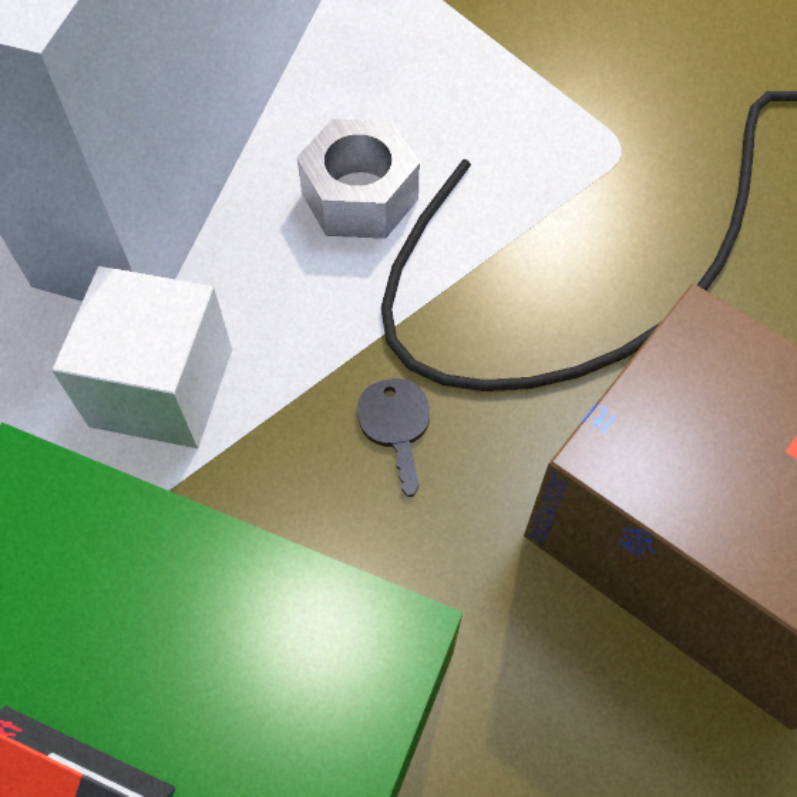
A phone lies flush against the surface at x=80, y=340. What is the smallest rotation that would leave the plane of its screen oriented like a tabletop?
approx. 0 deg

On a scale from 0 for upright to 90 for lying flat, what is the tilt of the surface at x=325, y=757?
approx. 90 deg

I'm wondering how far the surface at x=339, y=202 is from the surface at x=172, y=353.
approx. 8.9 centimeters

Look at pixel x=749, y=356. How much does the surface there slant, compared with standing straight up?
approx. 90 deg

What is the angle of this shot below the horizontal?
approx. 62 deg

